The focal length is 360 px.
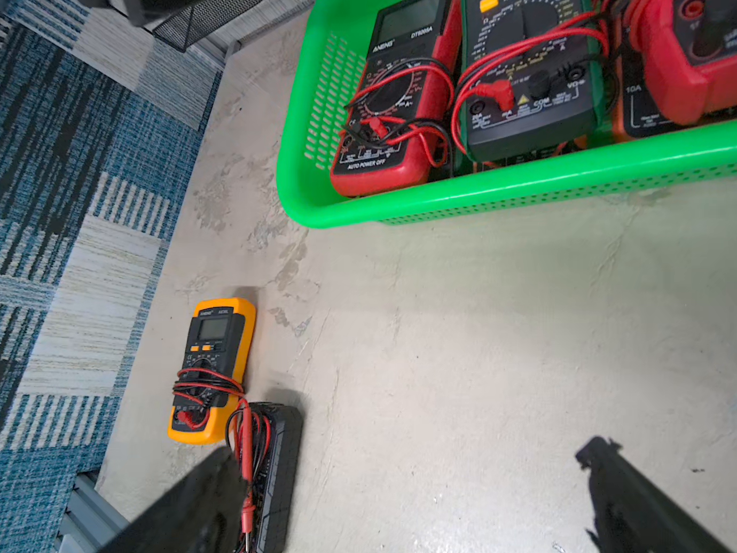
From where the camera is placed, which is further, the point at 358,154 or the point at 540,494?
the point at 358,154

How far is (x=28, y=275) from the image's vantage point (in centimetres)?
58.0

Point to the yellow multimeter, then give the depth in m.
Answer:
(211, 364), 0.411 m

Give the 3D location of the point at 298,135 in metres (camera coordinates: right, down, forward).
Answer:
(-0.059, -0.115, 0.319)

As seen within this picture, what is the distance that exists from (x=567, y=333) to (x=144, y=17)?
0.31 m

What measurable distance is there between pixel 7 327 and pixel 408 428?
23.60 inches

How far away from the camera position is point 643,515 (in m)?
0.07

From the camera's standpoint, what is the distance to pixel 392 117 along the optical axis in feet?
0.86

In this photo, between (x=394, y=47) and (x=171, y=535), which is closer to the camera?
(x=171, y=535)

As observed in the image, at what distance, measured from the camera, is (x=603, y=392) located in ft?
0.69

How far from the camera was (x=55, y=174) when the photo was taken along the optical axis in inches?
23.50

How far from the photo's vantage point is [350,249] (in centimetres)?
38.1

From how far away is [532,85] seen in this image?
0.19 metres

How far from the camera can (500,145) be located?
20.6cm

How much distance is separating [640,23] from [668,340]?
0.16 metres

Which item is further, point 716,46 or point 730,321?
point 730,321

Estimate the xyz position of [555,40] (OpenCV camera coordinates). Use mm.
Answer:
(110, -129, 195)

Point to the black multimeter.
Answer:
(267, 480)

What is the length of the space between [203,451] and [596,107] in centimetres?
49.0
